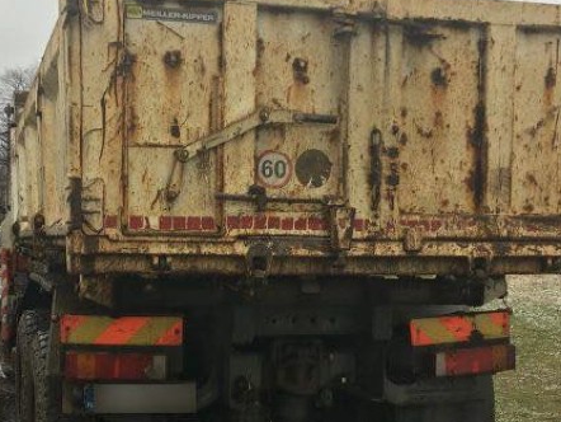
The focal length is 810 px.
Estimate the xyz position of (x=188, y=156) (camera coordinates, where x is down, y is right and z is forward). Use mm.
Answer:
(-245, -422, 3701)

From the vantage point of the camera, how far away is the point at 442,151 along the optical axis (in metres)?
4.12

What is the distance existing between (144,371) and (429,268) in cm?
150

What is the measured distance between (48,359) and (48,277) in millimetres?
934

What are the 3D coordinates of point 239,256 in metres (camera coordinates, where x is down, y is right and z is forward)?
(0.21, -0.19, 3.70)

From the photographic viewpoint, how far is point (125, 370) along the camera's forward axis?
3.87 m

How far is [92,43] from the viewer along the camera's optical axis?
360 cm

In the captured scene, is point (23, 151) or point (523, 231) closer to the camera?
point (523, 231)

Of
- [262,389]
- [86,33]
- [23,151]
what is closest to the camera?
[86,33]

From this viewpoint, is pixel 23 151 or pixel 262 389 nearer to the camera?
pixel 262 389

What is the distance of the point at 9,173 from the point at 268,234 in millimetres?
5174

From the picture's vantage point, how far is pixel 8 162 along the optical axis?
324 inches

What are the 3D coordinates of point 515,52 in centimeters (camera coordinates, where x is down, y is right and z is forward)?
(-79, 119, 427)

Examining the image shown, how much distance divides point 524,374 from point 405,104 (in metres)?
7.16

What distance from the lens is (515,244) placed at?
4.15 meters

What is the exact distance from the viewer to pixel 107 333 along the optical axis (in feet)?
12.7

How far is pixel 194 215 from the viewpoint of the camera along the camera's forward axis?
3694 mm

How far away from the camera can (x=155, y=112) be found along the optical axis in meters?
3.69

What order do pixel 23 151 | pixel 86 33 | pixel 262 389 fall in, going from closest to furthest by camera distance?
pixel 86 33, pixel 262 389, pixel 23 151

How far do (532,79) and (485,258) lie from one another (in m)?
0.97

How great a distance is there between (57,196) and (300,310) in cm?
141

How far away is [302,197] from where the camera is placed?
3850 millimetres

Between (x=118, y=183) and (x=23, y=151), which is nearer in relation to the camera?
(x=118, y=183)
